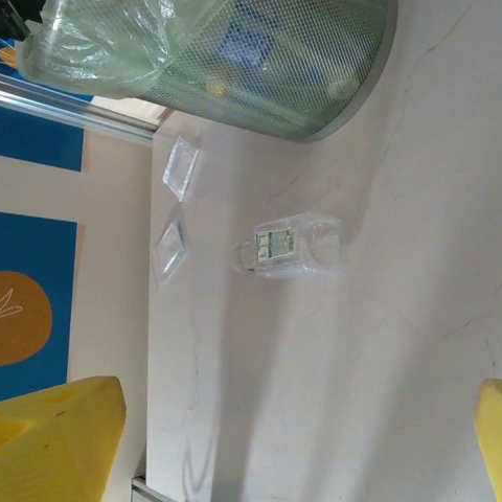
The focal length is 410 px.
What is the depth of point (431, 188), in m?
0.355
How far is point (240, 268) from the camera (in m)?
0.570
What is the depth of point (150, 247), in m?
0.836
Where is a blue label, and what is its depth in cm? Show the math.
Location: (246, 47)
Edge pixels: (237, 66), (252, 32)
Span in pixels = √((252 - 237)² + (66 - 32)²) = 37 px
Real span ≈ 3.0 cm
Depth = focal length · real span / span in pixels = 410 · 3.0 / 37 = 33.2 cm
